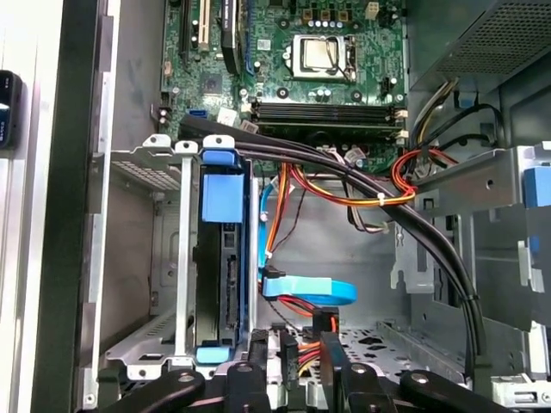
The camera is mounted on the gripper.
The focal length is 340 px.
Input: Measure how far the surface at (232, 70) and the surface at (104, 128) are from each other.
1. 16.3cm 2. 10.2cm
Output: 1
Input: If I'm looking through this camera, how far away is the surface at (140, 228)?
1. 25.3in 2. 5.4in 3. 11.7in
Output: 3
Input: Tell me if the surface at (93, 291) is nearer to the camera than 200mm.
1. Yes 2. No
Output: 1
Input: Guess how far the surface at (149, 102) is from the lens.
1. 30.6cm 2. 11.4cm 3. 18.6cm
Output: 1
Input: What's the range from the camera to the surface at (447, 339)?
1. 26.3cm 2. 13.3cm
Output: 1
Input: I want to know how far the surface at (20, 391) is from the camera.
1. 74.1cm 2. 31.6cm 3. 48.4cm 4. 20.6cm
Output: 2
